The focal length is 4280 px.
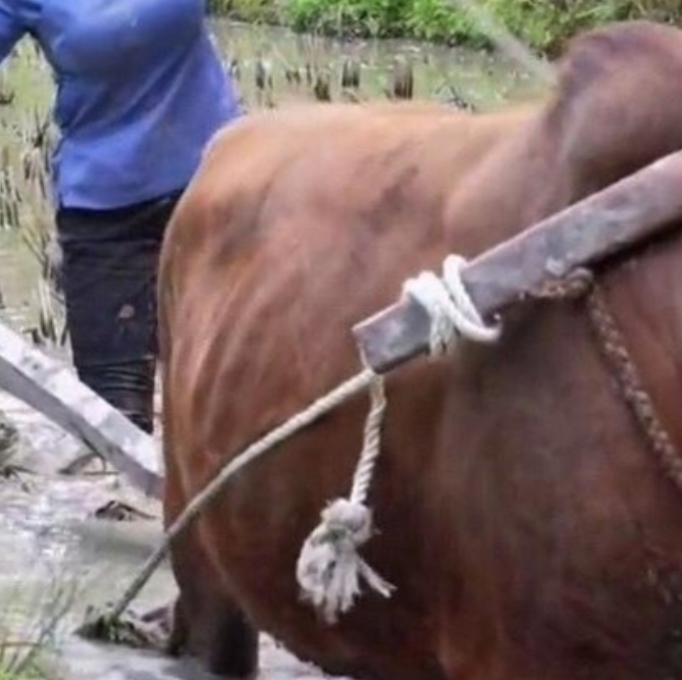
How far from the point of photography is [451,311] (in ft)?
18.5

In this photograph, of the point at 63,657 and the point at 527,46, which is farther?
the point at 527,46

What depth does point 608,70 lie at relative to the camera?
5833 mm

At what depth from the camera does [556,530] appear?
18.4 ft

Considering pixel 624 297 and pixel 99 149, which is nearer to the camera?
pixel 624 297

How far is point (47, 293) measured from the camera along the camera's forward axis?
13175mm

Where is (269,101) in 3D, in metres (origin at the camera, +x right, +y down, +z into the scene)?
(-0.32, -1.06, 18.97)

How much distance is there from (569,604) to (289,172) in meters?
1.53

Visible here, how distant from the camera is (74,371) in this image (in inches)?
379

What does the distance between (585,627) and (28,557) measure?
4019mm

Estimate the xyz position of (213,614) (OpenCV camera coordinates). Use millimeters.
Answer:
(-237, 510, 7987)

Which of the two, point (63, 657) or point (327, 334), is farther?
point (63, 657)

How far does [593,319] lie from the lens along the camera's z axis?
562 cm

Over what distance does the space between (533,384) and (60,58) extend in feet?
11.3

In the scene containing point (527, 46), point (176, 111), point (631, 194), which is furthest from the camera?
point (527, 46)

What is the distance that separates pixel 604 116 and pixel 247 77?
15.1 m

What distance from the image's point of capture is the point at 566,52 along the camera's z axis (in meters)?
6.06

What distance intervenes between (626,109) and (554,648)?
0.74 metres

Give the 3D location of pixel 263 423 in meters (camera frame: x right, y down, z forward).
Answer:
(-0.12, 0.13, 6.68)

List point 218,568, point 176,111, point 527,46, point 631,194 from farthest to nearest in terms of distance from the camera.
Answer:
point 527,46
point 176,111
point 218,568
point 631,194

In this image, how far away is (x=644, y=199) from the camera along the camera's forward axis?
5575mm

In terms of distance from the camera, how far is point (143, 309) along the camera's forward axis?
9.43 meters

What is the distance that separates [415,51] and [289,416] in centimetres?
1627
